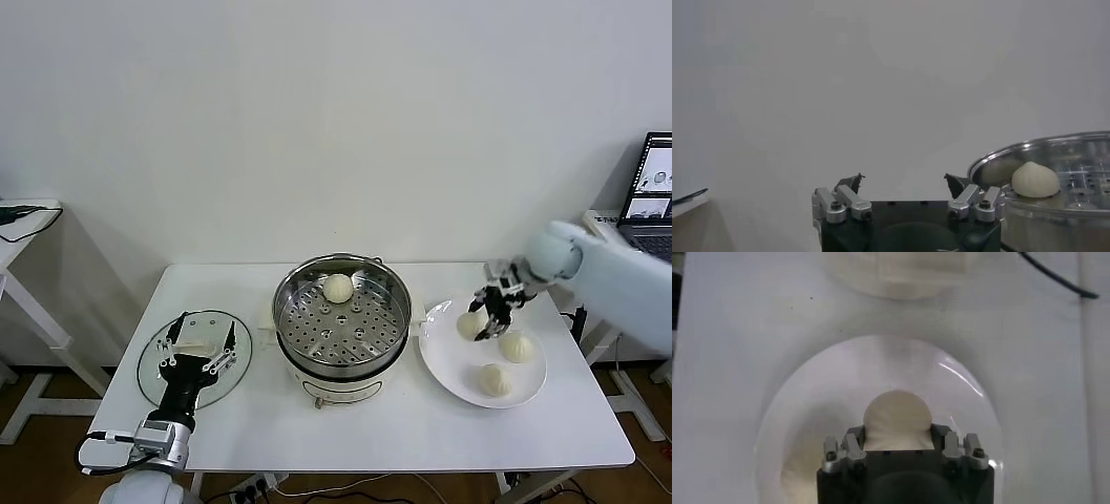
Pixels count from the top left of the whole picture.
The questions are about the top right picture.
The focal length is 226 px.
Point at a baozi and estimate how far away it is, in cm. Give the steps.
Pixel: (1035, 179)
Opposite edges: (1036, 163), (1036, 198)
Apparent span = 198 - 163 = 35 px
Physical span ≈ 6.1 cm
Distance = focal length * physical span / apparent span = 226 * 6.1 / 35 = 39.4 cm
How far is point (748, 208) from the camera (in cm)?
66.9
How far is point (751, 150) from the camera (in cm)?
63.9
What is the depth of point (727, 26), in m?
0.59
